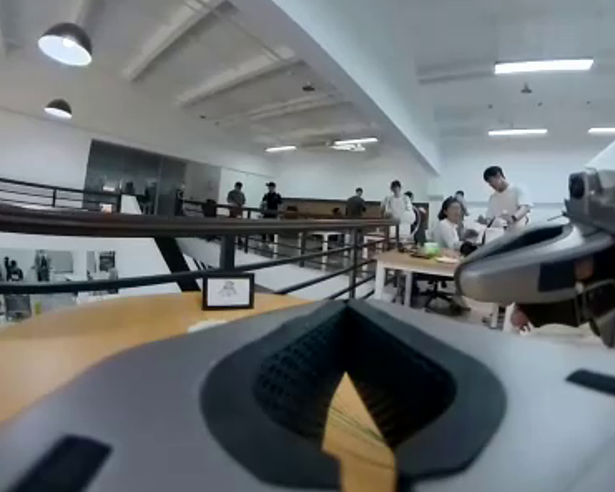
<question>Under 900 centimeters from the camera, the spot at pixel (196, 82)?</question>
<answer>yes</answer>
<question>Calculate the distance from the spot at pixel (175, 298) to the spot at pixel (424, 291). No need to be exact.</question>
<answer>They're about 241 centimeters apart.</answer>
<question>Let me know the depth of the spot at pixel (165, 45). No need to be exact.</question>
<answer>Around 264 centimeters.</answer>
